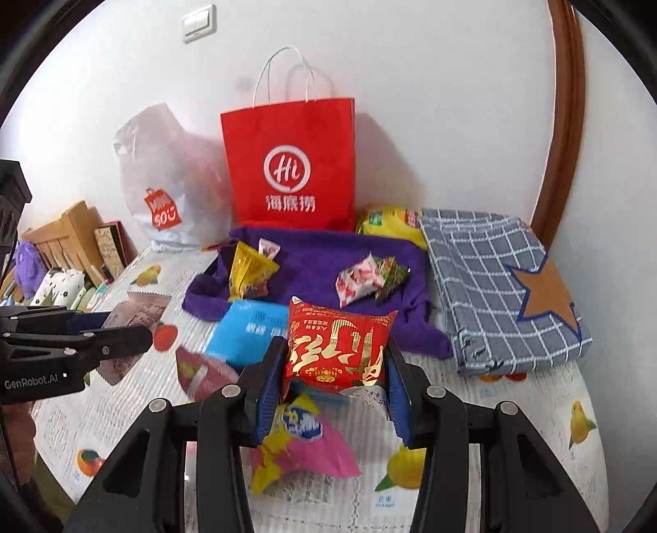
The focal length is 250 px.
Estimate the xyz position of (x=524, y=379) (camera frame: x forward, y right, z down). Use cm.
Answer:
(24.0, 24.8, 13.0)

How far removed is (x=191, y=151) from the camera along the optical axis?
38.8cm

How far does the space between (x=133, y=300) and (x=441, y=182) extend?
1.802ft

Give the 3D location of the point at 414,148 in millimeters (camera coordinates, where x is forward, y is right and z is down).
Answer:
(440, 163, -262)

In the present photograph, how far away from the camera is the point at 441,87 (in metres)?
0.345

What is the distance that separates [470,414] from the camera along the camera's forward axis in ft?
0.209

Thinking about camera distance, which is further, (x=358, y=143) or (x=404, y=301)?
(x=358, y=143)

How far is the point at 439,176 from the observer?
469 millimetres

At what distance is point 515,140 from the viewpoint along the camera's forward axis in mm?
376

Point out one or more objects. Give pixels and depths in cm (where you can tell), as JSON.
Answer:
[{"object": "fruit tablecloth", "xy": [558, 427]}, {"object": "red snack packet", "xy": [335, 349], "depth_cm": 9.6}, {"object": "yellow bag", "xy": [390, 222], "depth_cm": 46.4}, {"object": "folded blue checked cloth", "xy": [493, 279], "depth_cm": 35.7}]

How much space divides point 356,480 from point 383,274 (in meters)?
0.257

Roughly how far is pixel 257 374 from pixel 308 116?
1.231 ft

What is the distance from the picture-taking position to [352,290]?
1.158 ft

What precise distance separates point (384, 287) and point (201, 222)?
0.371m

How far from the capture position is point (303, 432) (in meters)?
0.167

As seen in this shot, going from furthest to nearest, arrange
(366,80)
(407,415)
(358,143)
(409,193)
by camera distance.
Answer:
(409,193)
(358,143)
(366,80)
(407,415)

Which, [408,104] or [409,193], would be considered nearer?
[408,104]

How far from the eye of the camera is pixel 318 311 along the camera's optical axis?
11.0cm
